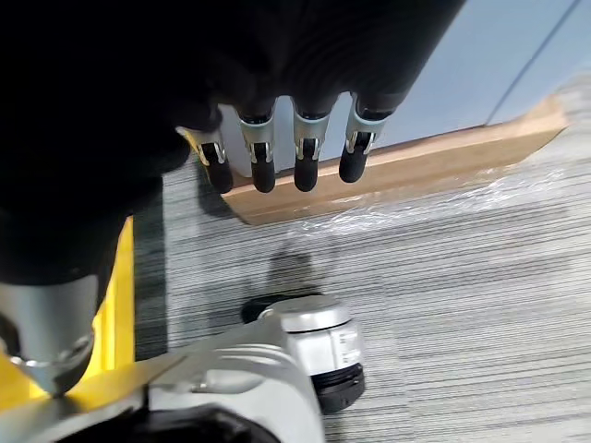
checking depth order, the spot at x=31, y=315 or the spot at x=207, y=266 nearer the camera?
The spot at x=31, y=315.
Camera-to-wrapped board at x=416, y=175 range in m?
Around 0.450 m.
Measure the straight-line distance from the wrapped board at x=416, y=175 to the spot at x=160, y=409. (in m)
Around 0.460 m.
